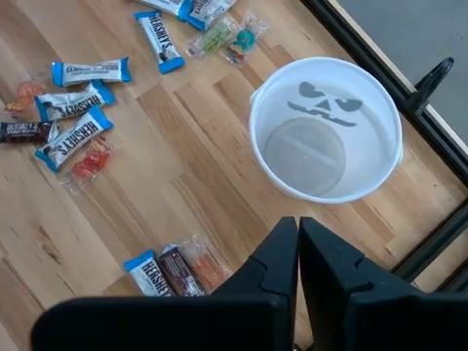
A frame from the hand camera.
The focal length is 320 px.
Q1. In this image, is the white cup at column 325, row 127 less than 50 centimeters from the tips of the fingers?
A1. Yes.

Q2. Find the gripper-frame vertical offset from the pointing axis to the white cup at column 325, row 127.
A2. 3.2 centimeters down.

